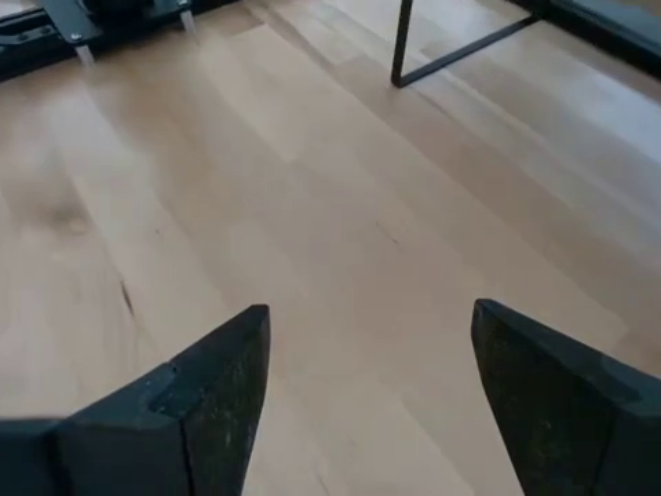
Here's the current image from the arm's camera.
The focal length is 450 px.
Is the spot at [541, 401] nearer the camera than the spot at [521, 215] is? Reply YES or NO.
YES
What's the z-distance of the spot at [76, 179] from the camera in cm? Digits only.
33.9
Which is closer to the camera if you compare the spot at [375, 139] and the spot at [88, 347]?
spot at [88, 347]
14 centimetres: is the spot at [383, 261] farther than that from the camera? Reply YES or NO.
YES
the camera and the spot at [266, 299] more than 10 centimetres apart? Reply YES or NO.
YES
